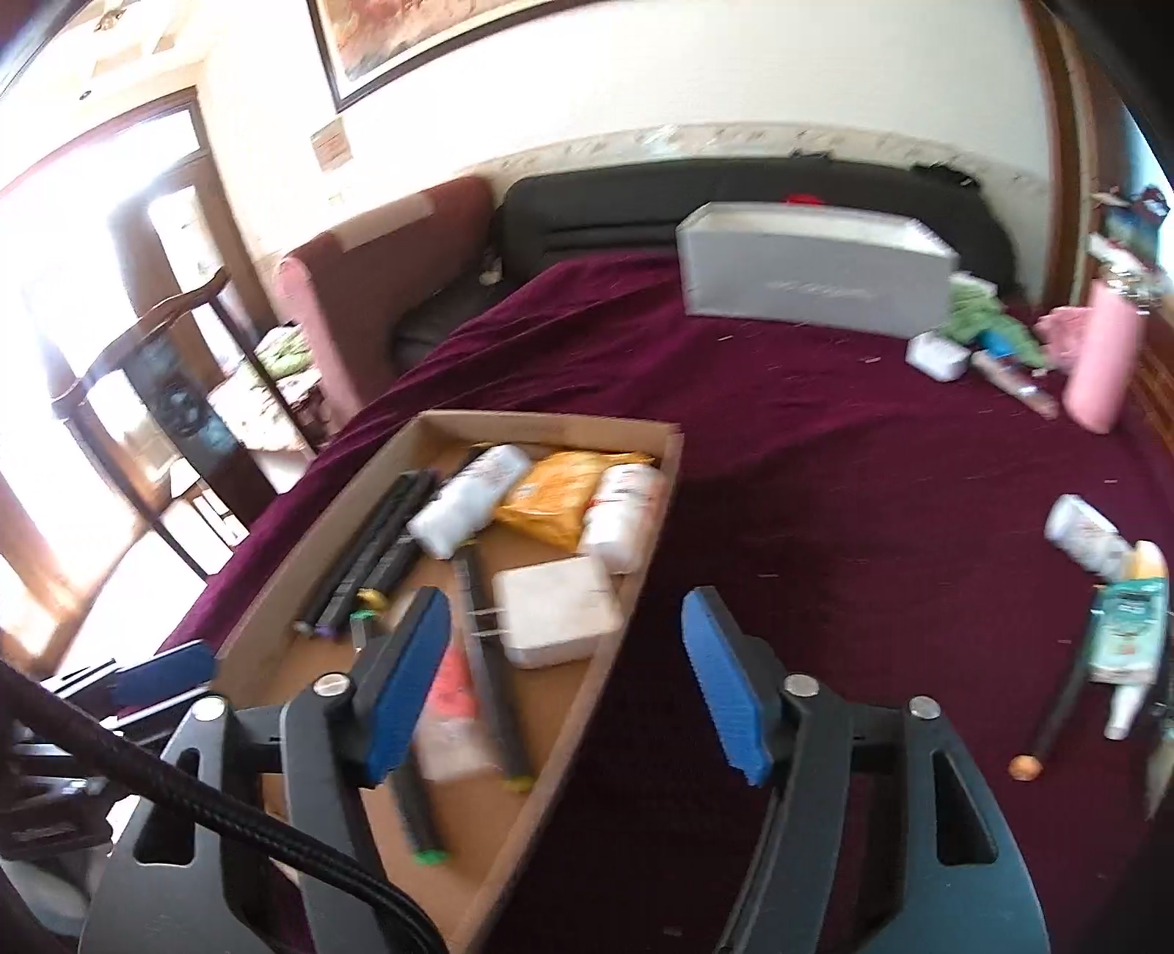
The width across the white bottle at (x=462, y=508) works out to 3 centimetres.
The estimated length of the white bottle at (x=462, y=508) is 9 centimetres.
